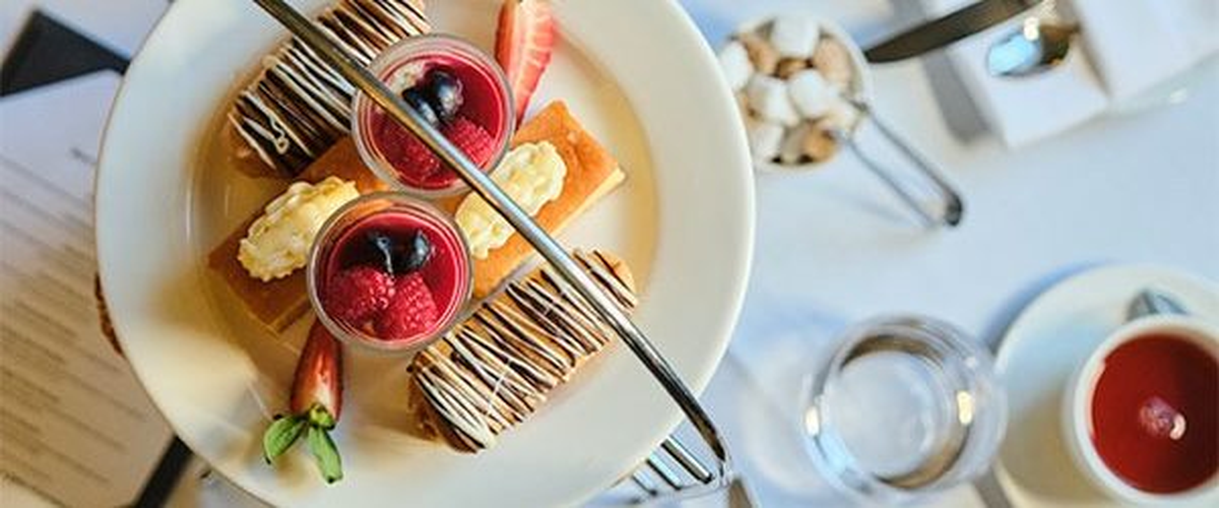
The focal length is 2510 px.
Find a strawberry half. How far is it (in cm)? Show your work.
Position in the image: (313, 405)
Edges: (324, 328), (326, 480)
Span in pixels = √((326 - 324)² + (480 - 328)²) = 152 px
Physical span ≈ 5.7 cm
Distance from the camera = focal length · physical span / span in pixels = 2510 · 5.7 / 152 = 94.1 cm
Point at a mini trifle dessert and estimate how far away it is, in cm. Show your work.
Position in the image: (441, 104)
Edges: (378, 175), (486, 57)
Span in pixels = √((486 - 378)² + (175 - 57)²) = 160 px
Physical span ≈ 5.9 cm
Distance from the camera = focal length · physical span / span in pixels = 2510 · 5.9 / 160 = 92.6 cm
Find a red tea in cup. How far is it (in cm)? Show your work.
Position in the image: (1159, 413)
Edges: (1152, 334), (1163, 492)
Span in pixels = √((1163 - 1152)² + (492 - 334)²) = 158 px
Physical span ≈ 6.5 cm
Distance from the camera = focal length · physical span / span in pixels = 2510 · 6.5 / 158 = 103.3 cm
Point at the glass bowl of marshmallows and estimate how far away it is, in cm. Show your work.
Position in the image: (795, 88)
Edges: (779, 17), (813, 167)
Span in pixels = √((813 - 779)² + (167 - 17)²) = 154 px
Physical span ≈ 6.4 cm
Distance from the camera = focal length · physical span / span in pixels = 2510 · 6.4 / 154 = 104.3 cm
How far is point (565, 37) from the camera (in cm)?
97.1
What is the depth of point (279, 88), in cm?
94.0
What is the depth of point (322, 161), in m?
0.95
